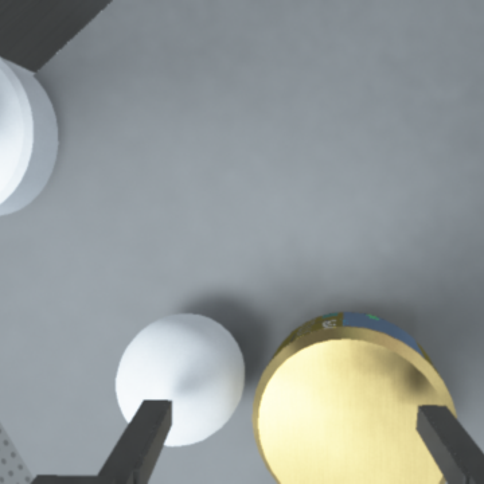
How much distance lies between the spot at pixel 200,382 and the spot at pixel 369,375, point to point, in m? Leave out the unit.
0.07

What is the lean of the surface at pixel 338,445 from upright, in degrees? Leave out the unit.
90

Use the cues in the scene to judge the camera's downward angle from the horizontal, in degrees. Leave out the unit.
73

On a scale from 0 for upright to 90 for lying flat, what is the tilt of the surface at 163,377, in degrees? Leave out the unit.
67

